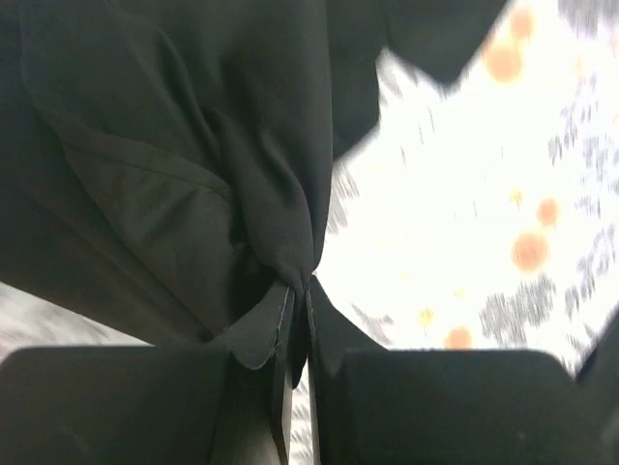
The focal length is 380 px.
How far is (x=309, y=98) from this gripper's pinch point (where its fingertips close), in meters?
0.09

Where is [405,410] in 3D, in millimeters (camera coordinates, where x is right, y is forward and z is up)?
(8, 30, -14)

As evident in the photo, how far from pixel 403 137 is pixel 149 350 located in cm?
32.1

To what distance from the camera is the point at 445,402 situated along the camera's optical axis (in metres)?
0.03

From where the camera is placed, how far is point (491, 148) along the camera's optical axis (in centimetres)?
33.7

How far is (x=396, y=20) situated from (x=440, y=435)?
35.5 cm

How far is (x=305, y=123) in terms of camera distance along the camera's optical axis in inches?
6.78

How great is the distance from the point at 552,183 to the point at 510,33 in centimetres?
14.2

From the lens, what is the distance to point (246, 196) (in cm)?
16.4

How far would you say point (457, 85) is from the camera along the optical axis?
1.087 feet

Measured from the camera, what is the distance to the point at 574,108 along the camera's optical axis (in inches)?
13.82

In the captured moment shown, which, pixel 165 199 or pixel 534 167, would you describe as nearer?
pixel 165 199

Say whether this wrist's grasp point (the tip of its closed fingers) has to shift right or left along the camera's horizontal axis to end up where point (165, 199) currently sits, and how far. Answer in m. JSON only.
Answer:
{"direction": "left", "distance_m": 0.058}

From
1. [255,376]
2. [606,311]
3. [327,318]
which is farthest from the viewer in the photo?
[606,311]

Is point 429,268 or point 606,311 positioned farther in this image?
point 606,311

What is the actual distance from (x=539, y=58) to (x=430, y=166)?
149 mm

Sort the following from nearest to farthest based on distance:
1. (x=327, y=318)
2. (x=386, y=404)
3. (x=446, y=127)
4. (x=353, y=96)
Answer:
(x=386, y=404), (x=327, y=318), (x=353, y=96), (x=446, y=127)

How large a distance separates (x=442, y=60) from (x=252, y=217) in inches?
10.31

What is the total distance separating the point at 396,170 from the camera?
0.32m

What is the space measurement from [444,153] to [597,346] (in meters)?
0.24

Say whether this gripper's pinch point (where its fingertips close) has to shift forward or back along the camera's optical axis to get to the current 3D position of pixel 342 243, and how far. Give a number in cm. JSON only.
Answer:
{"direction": "forward", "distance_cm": 16.5}

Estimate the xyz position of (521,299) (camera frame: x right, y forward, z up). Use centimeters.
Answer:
(20.0, 34.2, -5.8)

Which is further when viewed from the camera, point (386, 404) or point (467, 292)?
point (467, 292)

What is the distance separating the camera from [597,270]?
0.35m

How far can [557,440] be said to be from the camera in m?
0.03

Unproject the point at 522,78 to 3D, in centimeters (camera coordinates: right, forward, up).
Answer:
(20.2, 34.2, 14.3)

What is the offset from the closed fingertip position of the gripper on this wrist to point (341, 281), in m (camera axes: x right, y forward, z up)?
(0.034, 0.165, -0.019)
